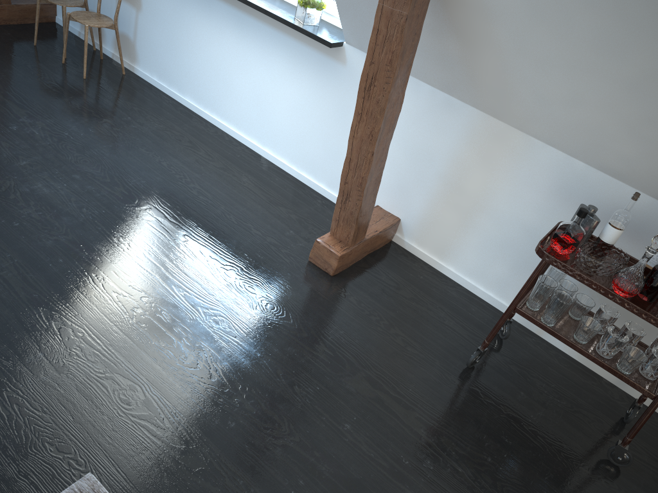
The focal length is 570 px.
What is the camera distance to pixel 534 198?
9.45 ft

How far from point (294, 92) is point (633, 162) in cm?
199

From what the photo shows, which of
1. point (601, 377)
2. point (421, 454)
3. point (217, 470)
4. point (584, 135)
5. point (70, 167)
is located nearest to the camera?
point (217, 470)

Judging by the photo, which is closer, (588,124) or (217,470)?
(217,470)

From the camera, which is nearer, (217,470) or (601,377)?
(217,470)

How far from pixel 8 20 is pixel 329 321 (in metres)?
3.81

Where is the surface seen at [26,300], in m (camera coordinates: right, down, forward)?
(-1.27, 0.23, 2.40)

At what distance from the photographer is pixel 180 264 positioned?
2823mm

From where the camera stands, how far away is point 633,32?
75.2 inches

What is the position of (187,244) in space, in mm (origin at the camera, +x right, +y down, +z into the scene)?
(-734, -12, 2964)

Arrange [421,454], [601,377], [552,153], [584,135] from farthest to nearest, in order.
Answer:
1. [601,377]
2. [552,153]
3. [584,135]
4. [421,454]

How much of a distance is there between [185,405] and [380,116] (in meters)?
1.46

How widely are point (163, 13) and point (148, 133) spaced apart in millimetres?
954

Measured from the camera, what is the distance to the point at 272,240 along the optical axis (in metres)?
3.18

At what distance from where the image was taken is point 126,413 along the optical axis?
2.10 meters

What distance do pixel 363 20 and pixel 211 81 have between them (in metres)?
1.46

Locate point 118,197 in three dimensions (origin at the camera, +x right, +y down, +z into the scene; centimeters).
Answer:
(-116, -27, 313)

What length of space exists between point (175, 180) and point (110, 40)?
6.10 feet

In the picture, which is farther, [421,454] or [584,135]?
[584,135]

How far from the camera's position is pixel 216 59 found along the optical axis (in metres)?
3.89

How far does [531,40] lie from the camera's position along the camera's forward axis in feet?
7.39

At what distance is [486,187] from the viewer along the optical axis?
3.02m

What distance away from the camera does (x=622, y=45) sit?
1.99 m
